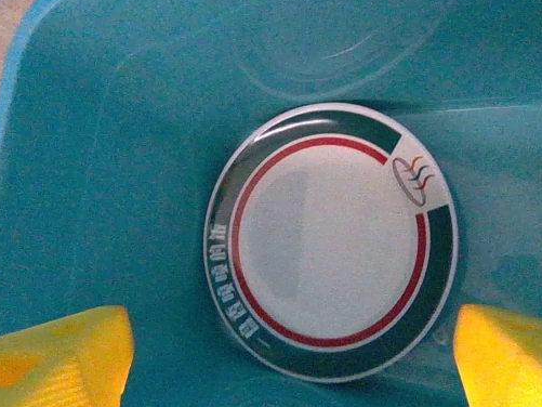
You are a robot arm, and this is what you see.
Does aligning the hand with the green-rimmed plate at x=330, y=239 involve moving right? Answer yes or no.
Yes
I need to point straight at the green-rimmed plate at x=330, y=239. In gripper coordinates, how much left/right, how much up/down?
Move the gripper 2.8 cm to the right and 9.5 cm down.
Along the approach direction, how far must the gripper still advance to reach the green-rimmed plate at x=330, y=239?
16.6 cm from the fingertips.
